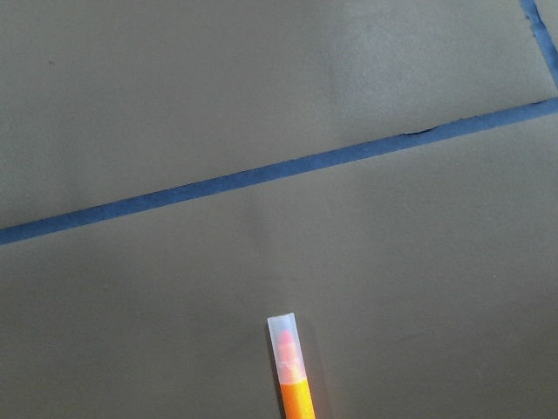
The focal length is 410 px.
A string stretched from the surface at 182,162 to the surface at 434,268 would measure 16.8 cm.
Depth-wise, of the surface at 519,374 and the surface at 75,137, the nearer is the surface at 519,374.
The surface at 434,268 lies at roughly 24.1 cm from the camera.
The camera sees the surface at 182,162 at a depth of 25.8 cm.
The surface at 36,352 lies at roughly 23.7 cm from the camera.
